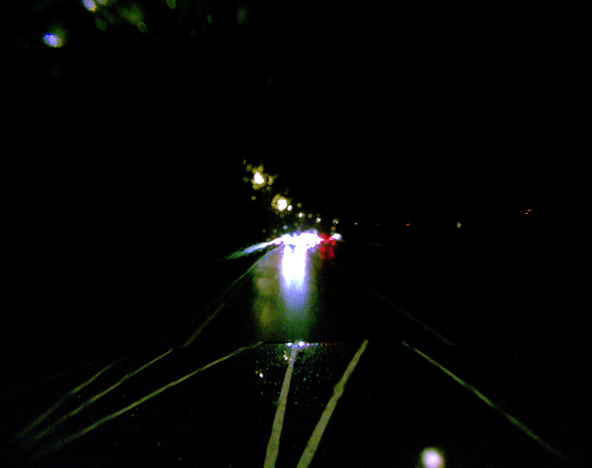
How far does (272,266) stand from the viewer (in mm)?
10864

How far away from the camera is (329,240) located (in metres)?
25.8

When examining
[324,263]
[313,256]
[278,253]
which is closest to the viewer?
[324,263]

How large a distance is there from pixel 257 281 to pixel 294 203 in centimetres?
3636

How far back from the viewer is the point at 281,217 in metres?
43.5

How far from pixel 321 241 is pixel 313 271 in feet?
55.8

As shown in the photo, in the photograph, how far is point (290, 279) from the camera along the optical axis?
25.0 ft

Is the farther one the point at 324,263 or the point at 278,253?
the point at 278,253

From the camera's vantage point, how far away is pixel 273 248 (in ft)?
74.0

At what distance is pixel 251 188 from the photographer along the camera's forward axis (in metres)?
18.7

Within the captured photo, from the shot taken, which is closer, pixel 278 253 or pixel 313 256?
pixel 313 256

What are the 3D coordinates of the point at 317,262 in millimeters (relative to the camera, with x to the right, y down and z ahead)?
(1156, 1498, 11848)

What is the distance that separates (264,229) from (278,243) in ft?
145

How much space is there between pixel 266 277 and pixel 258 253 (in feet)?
31.4

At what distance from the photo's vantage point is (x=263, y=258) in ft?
46.9

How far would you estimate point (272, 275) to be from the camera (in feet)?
27.7

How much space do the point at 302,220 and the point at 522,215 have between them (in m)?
55.9

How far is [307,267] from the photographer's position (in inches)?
396

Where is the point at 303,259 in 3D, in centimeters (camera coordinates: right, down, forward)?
(41, 149, 1332)

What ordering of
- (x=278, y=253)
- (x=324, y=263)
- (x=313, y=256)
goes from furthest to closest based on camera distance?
(x=278, y=253) > (x=313, y=256) > (x=324, y=263)

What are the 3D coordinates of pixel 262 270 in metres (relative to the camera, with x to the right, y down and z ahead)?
(-1.66, 1.61, 9.87)

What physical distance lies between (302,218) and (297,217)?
1587mm
